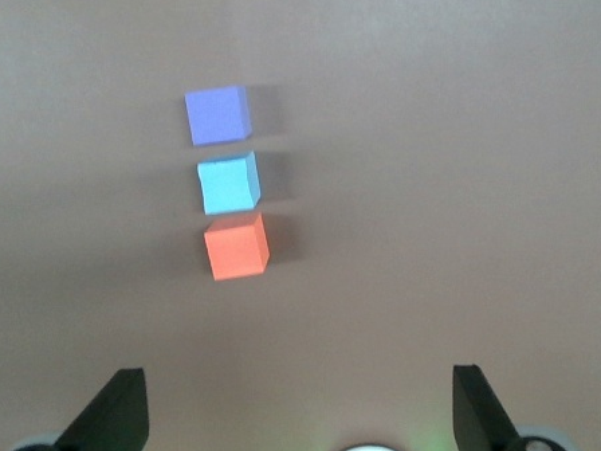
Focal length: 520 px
To put the orange block at (238, 247) at the blue block at (219, 116), which way in the frame must it move? Answer with up or down.
Answer:
Up.
Based on the image, is the blue block at (219, 116) less than 17 centimetres across?
Answer:
Yes.
